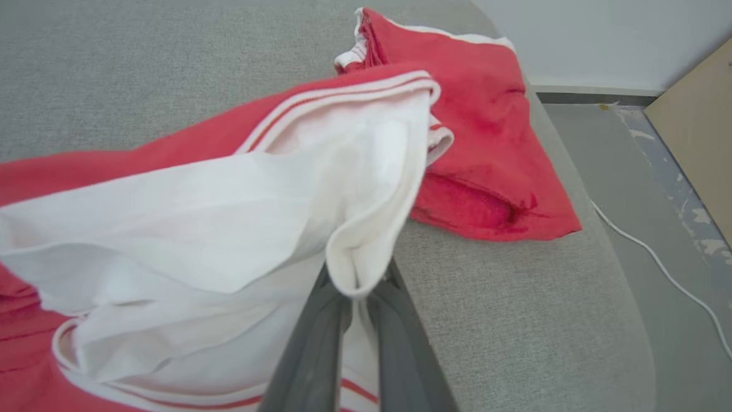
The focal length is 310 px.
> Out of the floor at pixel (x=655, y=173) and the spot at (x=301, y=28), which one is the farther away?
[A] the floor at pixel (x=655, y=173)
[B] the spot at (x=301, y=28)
A
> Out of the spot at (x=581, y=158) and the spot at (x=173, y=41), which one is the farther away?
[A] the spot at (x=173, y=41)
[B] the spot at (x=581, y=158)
B
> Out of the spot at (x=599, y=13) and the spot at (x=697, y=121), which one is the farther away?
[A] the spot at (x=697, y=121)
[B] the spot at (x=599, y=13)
A
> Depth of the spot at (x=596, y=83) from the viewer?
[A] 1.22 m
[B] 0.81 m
B
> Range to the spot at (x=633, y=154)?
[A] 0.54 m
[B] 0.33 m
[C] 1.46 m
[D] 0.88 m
D
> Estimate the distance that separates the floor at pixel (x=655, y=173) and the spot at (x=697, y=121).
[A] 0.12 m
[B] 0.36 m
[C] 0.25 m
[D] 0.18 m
D
